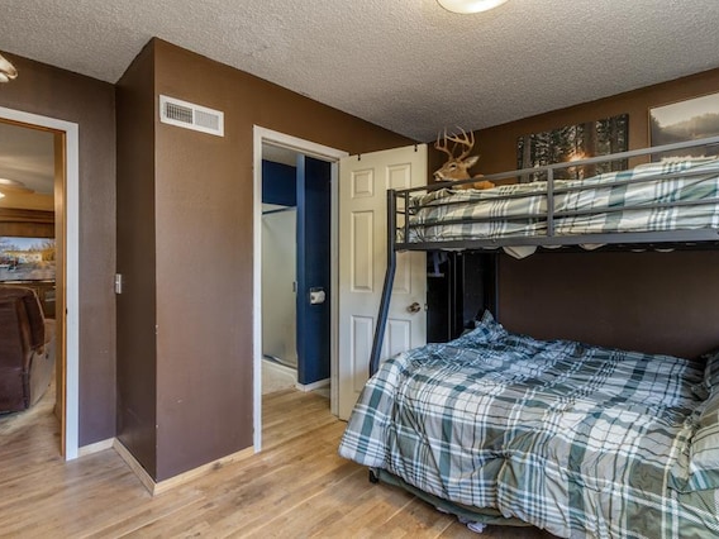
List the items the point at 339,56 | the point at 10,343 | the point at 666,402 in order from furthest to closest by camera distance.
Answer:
the point at 10,343, the point at 339,56, the point at 666,402

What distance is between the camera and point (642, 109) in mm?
2628

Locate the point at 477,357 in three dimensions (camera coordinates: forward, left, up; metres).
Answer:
(2.27, -0.72, -0.53)

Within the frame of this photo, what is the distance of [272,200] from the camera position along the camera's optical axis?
13.5 ft

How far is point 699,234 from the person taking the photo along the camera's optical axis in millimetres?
1363

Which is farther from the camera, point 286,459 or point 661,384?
point 286,459

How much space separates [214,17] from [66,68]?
1212 millimetres

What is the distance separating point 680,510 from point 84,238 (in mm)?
3256

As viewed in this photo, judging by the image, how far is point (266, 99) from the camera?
2597 mm

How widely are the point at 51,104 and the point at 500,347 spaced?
3.25 meters

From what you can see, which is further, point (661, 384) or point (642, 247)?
point (642, 247)

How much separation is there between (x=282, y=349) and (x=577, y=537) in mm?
3577

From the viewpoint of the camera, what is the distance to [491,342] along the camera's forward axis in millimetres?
2655

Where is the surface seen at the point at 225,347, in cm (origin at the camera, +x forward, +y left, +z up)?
(239, 83, -48)

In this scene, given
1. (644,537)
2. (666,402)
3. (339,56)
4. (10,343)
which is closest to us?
(644,537)

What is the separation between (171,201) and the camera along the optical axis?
2.16 meters

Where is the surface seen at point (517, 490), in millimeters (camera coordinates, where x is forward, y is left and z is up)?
(1472, -619, -866)

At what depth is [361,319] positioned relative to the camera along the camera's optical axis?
296 cm

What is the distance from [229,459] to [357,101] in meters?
2.63

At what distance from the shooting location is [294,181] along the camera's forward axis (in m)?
4.31

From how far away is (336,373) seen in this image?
10.3ft

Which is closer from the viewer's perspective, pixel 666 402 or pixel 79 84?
pixel 666 402

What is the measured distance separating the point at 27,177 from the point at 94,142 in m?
3.49
